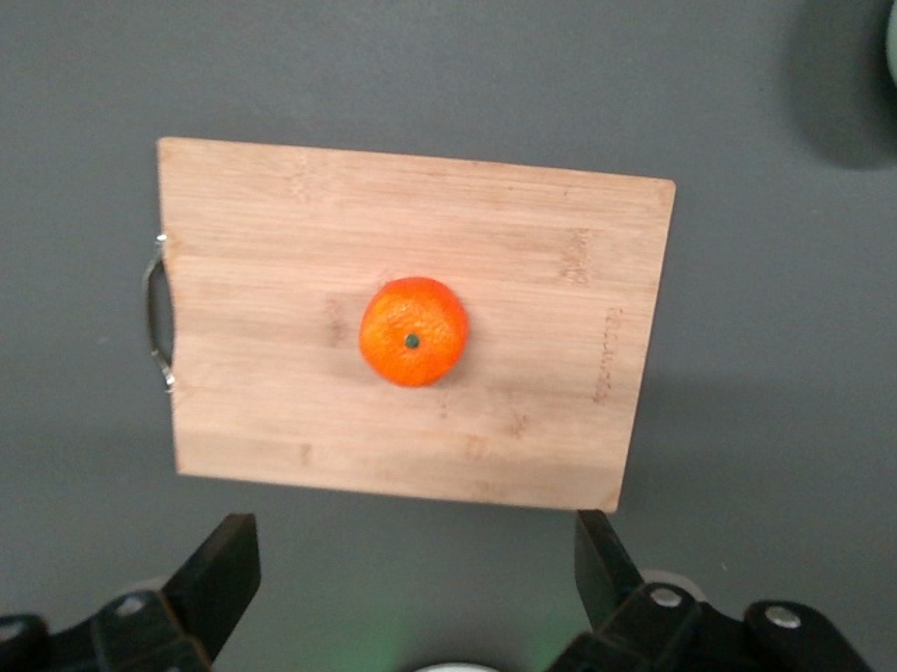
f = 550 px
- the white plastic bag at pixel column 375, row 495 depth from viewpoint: Not visible
